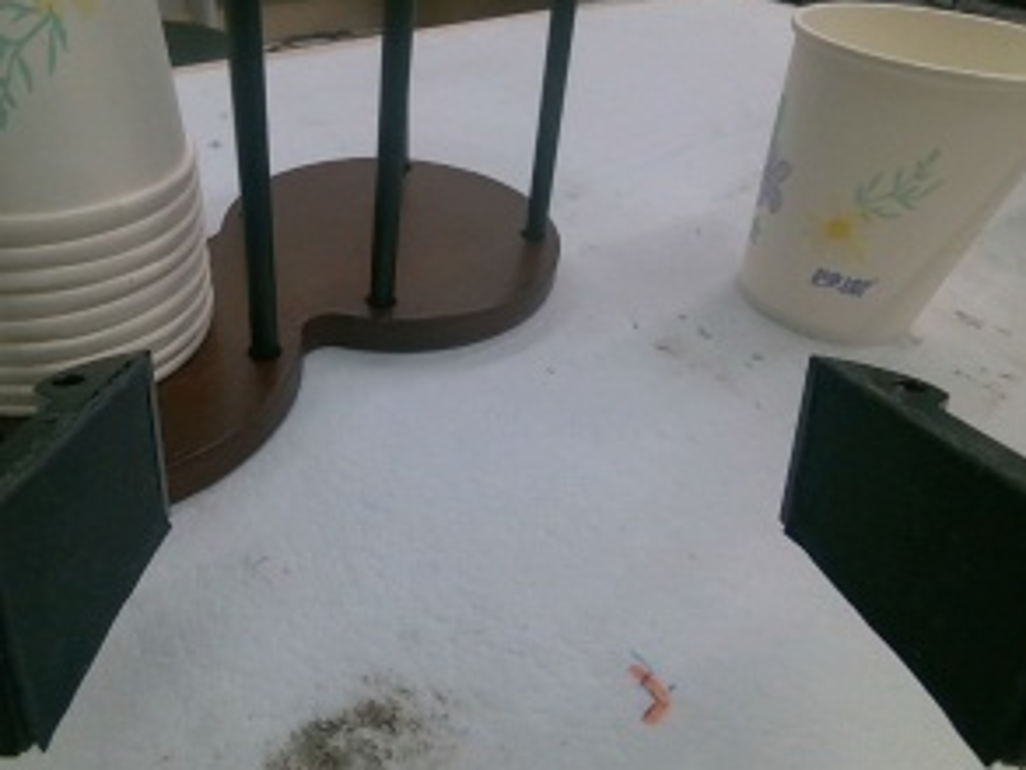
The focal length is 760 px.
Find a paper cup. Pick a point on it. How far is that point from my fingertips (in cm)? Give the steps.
Where the fingertips would meet: at (471, 434), depth ≈ 11.4 cm
Paper cup: at (929, 96), depth ≈ 17.7 cm
Ahead = object depth − fingertip depth = 17.7 − 11.4 = 6.3 cm
Right of the fingertips ≈ 11.3 cm
Down from the fingertips ≈ -7.5 cm
Total distance = √(ahead² + right² + down²) = √(6.3² + 11.3² + (-7.5)²) = 15.0 cm
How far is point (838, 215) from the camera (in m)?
0.20
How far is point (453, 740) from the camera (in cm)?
12.6
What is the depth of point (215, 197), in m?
0.28
